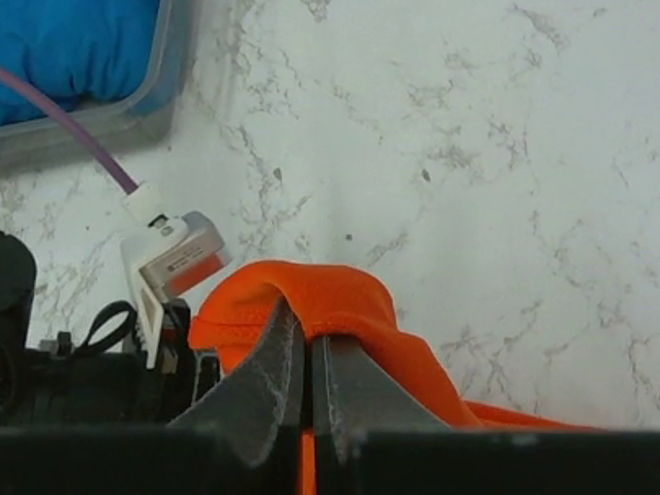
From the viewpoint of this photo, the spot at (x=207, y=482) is 37mm away.
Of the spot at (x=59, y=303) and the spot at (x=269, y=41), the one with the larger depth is the spot at (x=269, y=41).
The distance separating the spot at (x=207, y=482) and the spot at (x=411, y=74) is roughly 565mm.
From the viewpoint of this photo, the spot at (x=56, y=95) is 607mm away.
